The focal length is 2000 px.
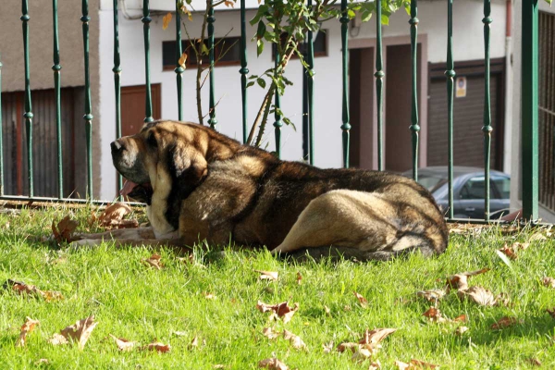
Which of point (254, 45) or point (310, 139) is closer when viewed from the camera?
point (310, 139)

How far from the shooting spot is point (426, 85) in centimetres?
5111

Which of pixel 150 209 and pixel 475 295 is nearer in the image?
pixel 475 295

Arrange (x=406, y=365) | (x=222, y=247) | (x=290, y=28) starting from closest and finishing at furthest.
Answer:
(x=406, y=365) < (x=222, y=247) < (x=290, y=28)

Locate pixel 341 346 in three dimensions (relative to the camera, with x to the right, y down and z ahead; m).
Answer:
(0.28, 0.71, 8.83)

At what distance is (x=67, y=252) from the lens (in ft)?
37.8

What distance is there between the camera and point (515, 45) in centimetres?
3378

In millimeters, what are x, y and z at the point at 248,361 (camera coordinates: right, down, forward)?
(-123, 745, 8445)

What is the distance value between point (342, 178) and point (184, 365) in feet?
13.7

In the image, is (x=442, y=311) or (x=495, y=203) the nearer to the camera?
(x=442, y=311)

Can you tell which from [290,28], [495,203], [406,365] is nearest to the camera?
[406,365]

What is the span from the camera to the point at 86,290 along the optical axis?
1014 centimetres

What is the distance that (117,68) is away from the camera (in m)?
14.4

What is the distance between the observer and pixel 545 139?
1339 inches

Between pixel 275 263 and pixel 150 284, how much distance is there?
99cm

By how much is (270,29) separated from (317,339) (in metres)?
16.9

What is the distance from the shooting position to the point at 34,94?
121ft

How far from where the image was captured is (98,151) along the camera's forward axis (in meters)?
38.1

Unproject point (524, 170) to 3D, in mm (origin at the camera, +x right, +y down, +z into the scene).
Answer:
(1664, -96, 13435)

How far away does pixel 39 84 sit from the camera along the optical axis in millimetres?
36591

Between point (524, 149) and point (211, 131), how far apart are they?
2.21 meters

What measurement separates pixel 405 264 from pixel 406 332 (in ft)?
6.58

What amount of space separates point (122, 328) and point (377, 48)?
502cm
